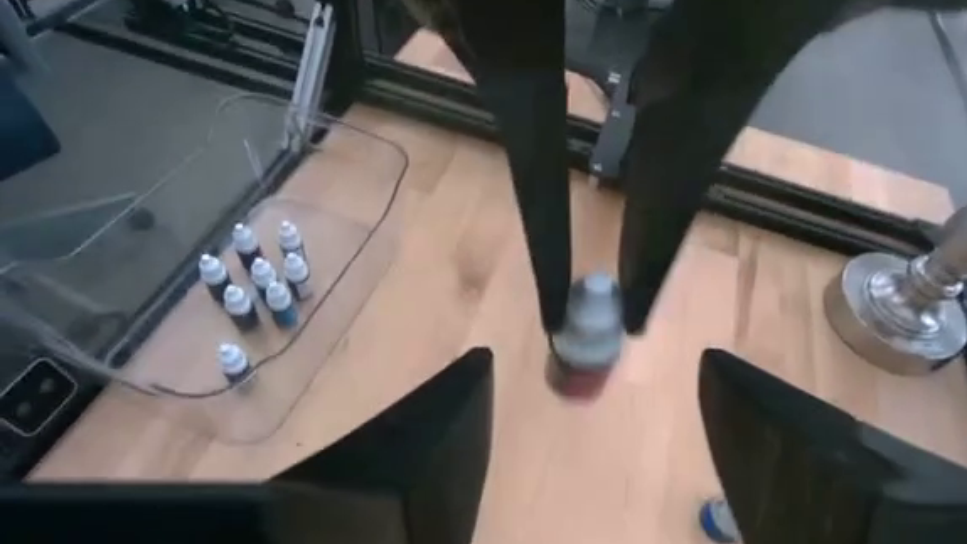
Input: After mirroring the image left-to-right, on which side of the gripper, right or left, would the tiny white-capped bottle @ (297, 272) sit?
Output: right
Input: In the camera image, with column numbers increasing leftward, does the tiny white-capped bottle @ (297, 272) have a larger or smaller column number than the gripper?
Output: larger
Input: Is the claim 'the tiny dark food coloring bottle @ (585, 344) is nearer the camera than the tiny white-capped bottle @ (297, 272)' false?
Output: no
